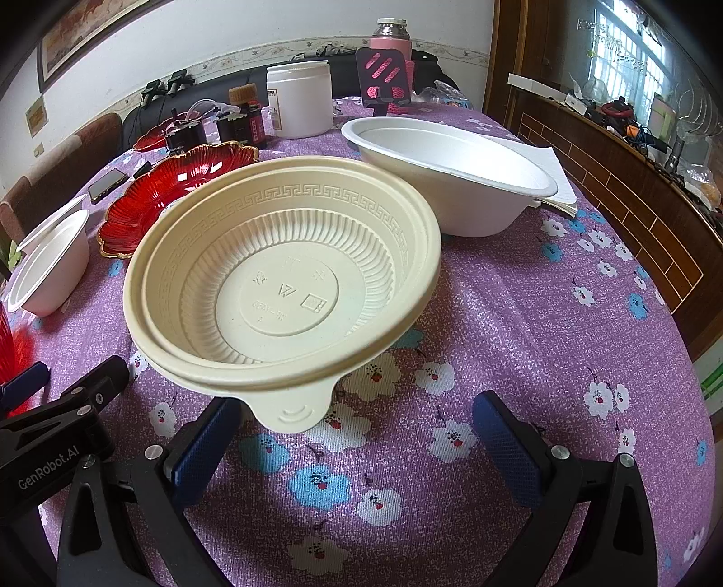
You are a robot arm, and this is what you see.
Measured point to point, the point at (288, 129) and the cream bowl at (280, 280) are 26 cm apart.
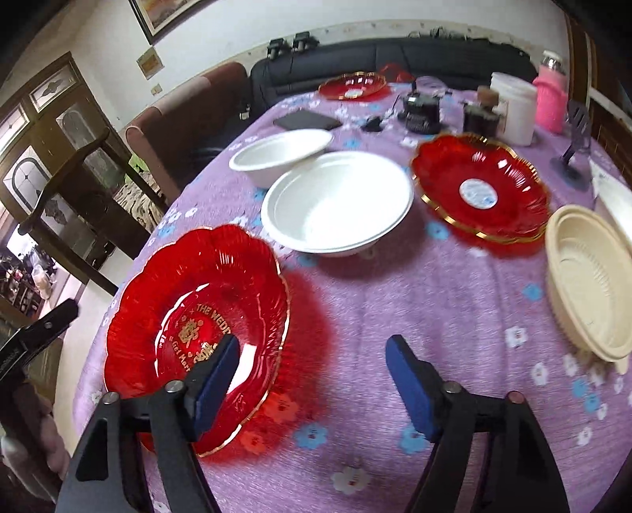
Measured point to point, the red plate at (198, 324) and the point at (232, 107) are 160 cm apart.
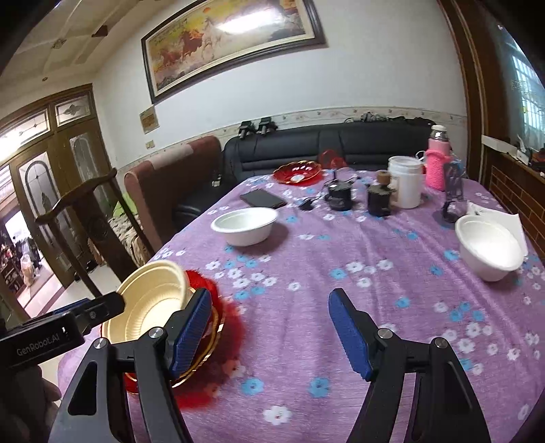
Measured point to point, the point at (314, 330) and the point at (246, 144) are 161 cm apart.
